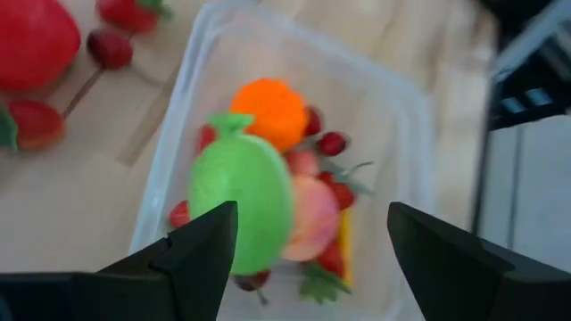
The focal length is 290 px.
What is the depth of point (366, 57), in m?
0.290
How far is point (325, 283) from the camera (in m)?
0.192
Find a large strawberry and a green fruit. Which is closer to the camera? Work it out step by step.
Large strawberry: at (134, 14), depth: about 17.2 cm
Green fruit: at (238, 170), depth: about 14.3 cm
Comparison: 14.3 < 17.2
Closer: green fruit
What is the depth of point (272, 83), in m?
0.188
